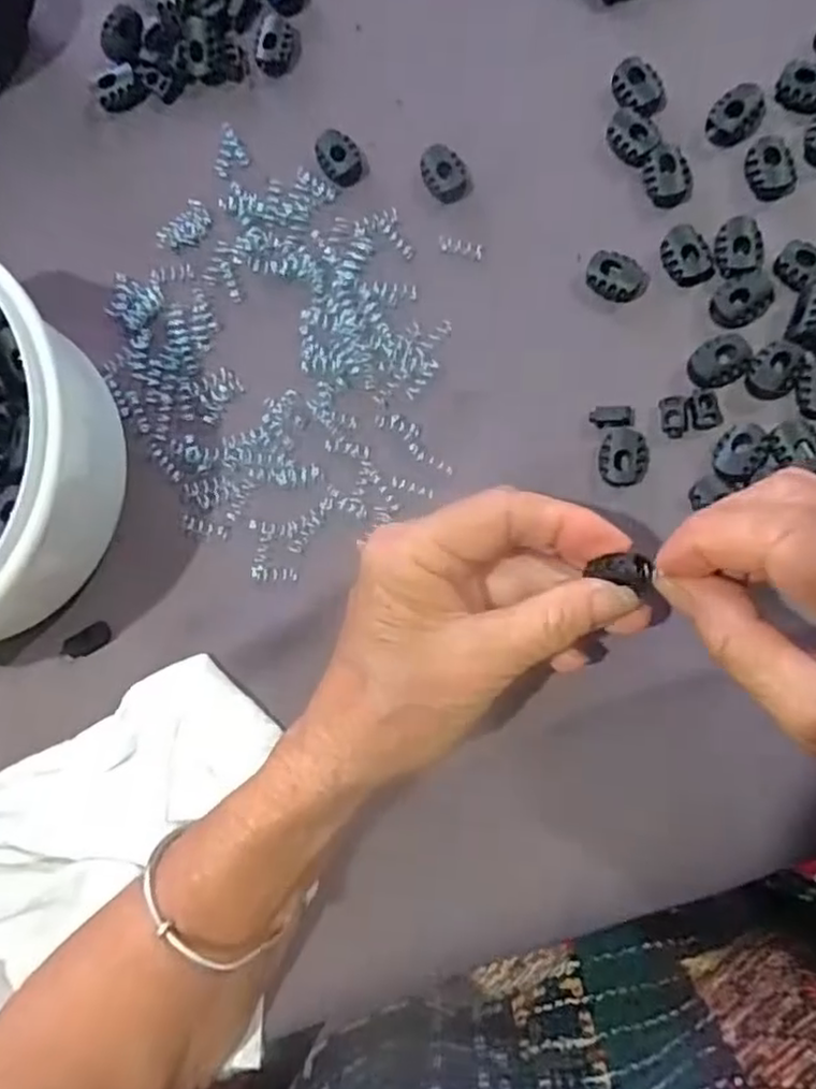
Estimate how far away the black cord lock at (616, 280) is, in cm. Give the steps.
Opposite edges: (584, 277), (648, 277)
Actual span ≈ 2.6 cm
Apparent span = 648 − 584 = 64 px
Focal length ≈ 710 px
Depth = focal length × actual span ÷ apparent span = 710 × 2.6 ÷ 64 = 28.8 cm
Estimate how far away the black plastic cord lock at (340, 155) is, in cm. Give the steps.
Opposite edges: (321, 133), (358, 183)
Actual span ≈ 2.6 cm
Apparent span = √((358 − 321)² + (183 − 133)²) = 62 px
Depth = focal length × actual span ÷ apparent span = 710 × 2.6 ÷ 62 = 29.8 cm
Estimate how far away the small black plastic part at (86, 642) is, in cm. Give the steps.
Opposite edges: (61, 655), (110, 627)
Actual span ≈ 2.4 cm
Apparent span = √((110 − 61)² + (655 − 627)²) = 56 px
Depth = focal length × actual span ÷ apparent span = 710 × 2.4 ÷ 56 = 30.4 cm
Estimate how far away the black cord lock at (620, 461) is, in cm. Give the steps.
Opposite edges: (622, 426), (622, 488)
Actual span ≈ 2.4 cm
Apparent span = 488 − 426 = 62 px
Depth = focal length × actual span ÷ apparent span = 710 × 2.4 ÷ 62 = 27.5 cm
